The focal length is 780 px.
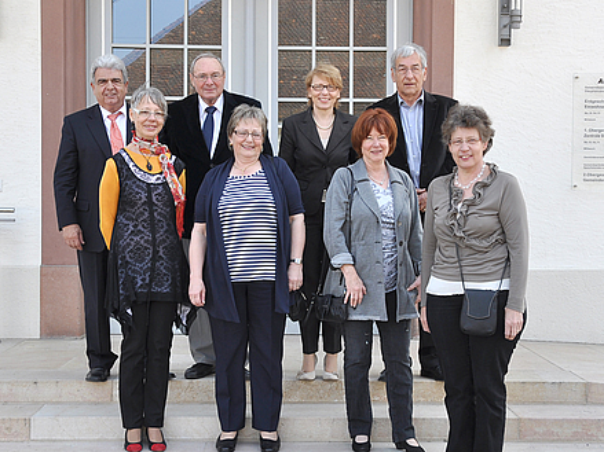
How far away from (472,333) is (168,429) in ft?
5.81

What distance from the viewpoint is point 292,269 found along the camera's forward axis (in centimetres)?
390

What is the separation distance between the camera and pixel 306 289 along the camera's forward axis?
14.2ft

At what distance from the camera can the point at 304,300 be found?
424 centimetres

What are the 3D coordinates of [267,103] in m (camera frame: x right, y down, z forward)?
(-0.28, -1.01, 6.45)

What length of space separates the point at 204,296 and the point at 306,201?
0.87 m

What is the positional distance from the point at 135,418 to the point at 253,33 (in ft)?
11.8

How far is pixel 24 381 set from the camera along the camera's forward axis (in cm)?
455

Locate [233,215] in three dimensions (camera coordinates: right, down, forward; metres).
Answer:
(-0.34, -0.05, 3.83)

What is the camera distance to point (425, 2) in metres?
6.16

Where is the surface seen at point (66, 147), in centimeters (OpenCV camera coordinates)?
(-131, -44, 435)

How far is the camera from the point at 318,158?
4.35 metres

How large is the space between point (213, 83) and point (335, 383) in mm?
1850

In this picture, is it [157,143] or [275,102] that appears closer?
[157,143]

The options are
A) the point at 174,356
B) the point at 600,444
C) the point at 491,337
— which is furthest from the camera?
the point at 174,356

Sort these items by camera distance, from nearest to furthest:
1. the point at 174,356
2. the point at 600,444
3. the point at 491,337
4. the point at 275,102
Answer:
the point at 491,337
the point at 600,444
the point at 174,356
the point at 275,102

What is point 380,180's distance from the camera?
13.0ft

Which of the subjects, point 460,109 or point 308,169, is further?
point 308,169

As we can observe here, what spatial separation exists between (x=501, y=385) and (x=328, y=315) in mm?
899

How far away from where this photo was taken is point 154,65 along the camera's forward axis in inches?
255

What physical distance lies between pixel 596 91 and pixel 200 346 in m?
3.75

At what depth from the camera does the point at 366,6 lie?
253 inches

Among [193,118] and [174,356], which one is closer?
[193,118]
